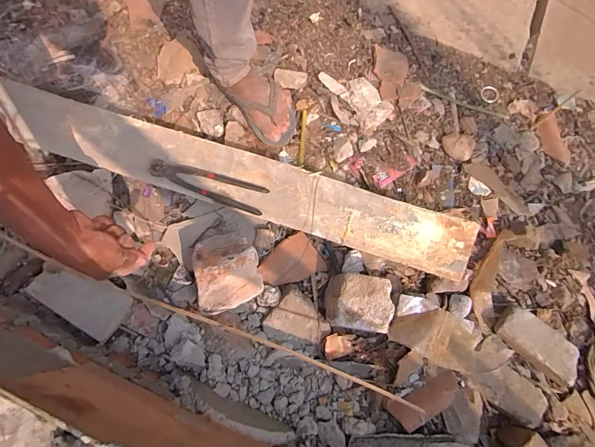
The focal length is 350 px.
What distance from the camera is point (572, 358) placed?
65.7 centimetres

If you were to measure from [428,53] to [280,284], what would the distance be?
2.455 ft

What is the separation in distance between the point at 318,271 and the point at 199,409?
0.335 metres

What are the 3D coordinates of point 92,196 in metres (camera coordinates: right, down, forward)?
(-0.394, -0.051, 0.677)

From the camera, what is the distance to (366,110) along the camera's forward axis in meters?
0.865

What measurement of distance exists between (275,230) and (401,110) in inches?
17.88

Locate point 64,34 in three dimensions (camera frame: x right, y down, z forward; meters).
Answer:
(-0.555, -0.450, 0.841)

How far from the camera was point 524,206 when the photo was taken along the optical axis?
0.825 meters

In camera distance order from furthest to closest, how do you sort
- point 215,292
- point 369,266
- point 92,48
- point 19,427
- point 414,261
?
point 92,48 → point 369,266 → point 414,261 → point 215,292 → point 19,427

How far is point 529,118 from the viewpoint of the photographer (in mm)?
907

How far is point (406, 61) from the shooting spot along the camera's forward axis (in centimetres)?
93.1

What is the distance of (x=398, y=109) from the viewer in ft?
2.901

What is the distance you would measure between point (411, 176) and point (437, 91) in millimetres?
266

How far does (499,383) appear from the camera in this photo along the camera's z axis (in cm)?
67.0

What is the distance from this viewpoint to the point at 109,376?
526 millimetres

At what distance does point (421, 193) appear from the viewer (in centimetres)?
82.3

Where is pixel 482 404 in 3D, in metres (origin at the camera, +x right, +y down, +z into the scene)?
(0.348, 0.339, 0.663)

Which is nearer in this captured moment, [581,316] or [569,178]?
[581,316]

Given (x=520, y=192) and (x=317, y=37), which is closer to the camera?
(x=520, y=192)

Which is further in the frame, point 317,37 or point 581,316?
point 317,37

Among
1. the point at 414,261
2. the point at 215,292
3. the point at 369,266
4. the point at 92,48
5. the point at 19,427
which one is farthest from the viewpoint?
the point at 92,48

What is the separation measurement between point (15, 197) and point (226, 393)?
17.63 inches

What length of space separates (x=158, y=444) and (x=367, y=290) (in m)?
0.397
